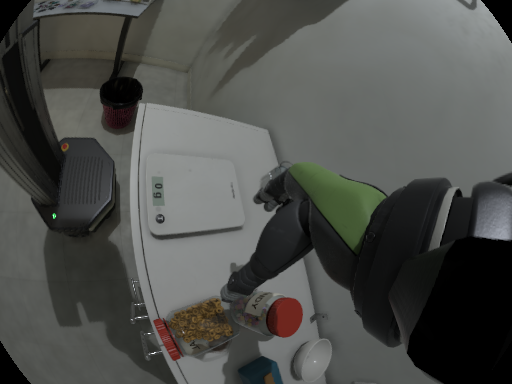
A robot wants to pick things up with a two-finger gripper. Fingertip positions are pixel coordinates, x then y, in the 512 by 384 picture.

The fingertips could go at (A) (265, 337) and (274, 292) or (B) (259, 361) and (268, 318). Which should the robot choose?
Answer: A

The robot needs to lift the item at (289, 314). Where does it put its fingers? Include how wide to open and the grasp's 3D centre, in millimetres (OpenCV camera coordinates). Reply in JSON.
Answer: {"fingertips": [[270, 337], [282, 294]], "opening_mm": 90, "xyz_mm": [39, 230, 274]}

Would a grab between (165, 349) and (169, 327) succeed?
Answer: No

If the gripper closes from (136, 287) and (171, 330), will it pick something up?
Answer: No

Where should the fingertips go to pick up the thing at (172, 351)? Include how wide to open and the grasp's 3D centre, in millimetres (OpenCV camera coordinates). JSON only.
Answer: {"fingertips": [[156, 342], [179, 334]], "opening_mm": 43, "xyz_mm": [-139, 231, 189]}

